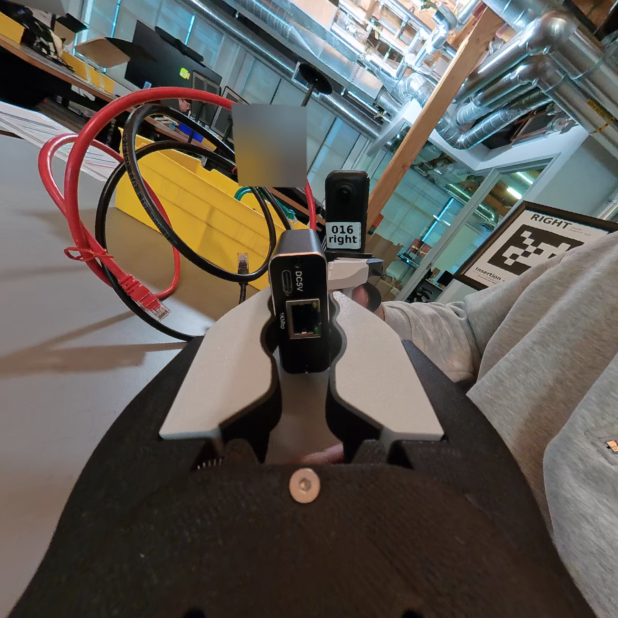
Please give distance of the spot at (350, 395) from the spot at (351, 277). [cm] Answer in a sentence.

The spot at (350, 395) and the spot at (351, 277) sit about 11.6cm from each other.

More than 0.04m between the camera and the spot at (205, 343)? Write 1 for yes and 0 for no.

1

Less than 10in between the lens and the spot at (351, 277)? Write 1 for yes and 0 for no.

1

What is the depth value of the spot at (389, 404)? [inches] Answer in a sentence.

The spot at (389, 404) is at a depth of 2.7in.

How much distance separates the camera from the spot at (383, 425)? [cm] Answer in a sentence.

The camera sees the spot at (383, 425) at a depth of 6.4cm.

